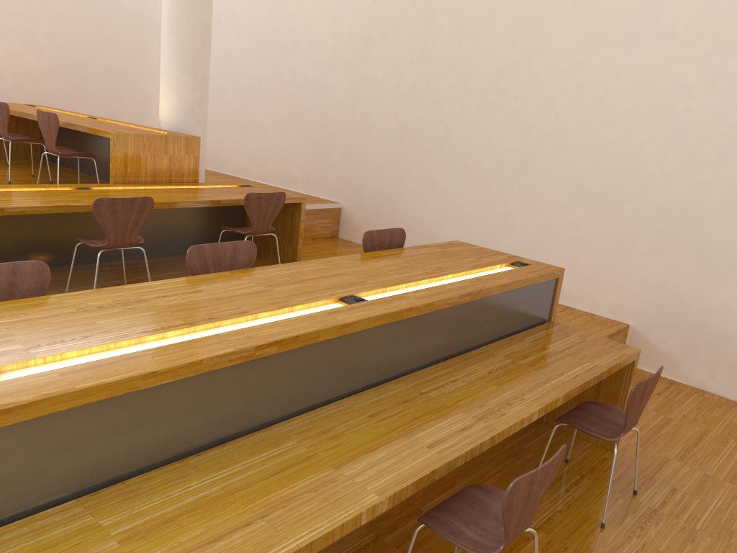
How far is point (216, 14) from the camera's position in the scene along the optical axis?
25.6ft

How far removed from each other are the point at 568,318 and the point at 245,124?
466 centimetres

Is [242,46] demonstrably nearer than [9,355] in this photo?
No

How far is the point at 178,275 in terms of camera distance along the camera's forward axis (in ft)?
15.8

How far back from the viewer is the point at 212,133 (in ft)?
26.7

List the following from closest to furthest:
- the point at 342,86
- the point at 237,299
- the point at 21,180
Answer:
the point at 237,299 → the point at 21,180 → the point at 342,86

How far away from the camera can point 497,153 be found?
5485mm

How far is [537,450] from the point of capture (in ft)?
11.4

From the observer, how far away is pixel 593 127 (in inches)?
194

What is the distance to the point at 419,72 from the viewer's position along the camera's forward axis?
592 centimetres

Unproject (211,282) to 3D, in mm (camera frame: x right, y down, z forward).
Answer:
(-647, 25, 2639)

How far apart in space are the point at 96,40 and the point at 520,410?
7679mm

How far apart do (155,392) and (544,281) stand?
7.85ft

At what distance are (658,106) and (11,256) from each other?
4.67m

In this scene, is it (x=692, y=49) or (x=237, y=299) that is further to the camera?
(x=692, y=49)

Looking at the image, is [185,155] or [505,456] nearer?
[505,456]

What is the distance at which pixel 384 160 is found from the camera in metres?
6.32

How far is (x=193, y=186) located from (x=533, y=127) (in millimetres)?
2824

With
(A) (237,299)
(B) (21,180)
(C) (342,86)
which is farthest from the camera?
(C) (342,86)

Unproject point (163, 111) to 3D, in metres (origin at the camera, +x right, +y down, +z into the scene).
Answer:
(-1.82, -1.46, 5.69)

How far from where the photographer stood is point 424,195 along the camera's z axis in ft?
19.8

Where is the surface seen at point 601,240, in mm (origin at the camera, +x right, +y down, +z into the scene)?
(1815, -283, 4977)

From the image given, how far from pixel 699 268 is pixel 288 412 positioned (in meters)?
3.52
